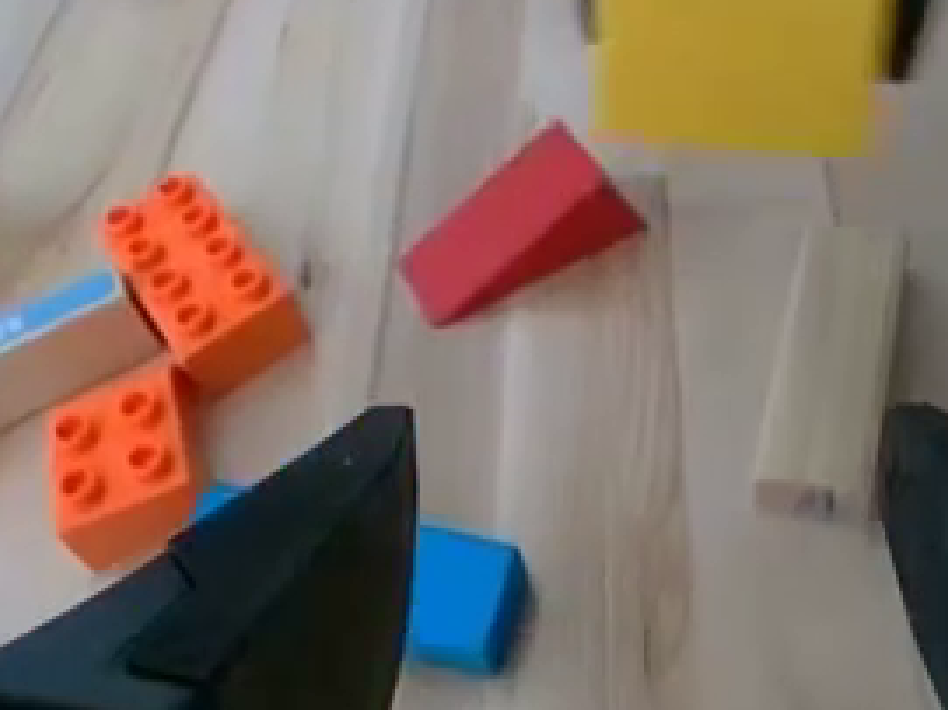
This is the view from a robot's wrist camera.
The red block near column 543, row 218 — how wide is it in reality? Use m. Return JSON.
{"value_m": 0.028}
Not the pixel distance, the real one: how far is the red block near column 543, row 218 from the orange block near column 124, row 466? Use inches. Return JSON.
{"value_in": 4.6}
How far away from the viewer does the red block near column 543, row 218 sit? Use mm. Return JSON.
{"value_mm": 288}
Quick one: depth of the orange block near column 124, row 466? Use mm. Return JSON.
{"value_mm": 257}
